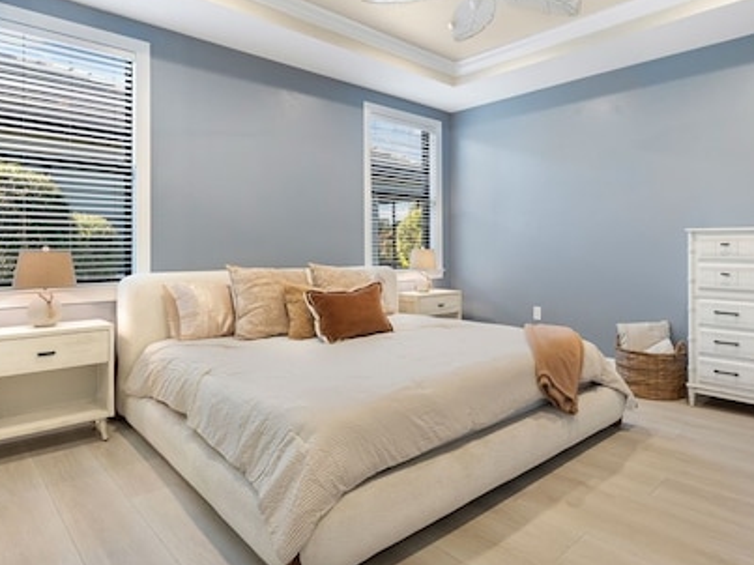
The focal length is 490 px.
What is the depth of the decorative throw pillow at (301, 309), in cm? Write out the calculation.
Endpoints: (296, 285), (302, 339)
True size ≈ 34.3 cm
Size in pixels = sqrt((302 - 296)^2 + (339 - 285)^2) = 54 px
Distance = focal length * true size / size in pixels = 490 * 34.3 / 54 = 311.2 cm
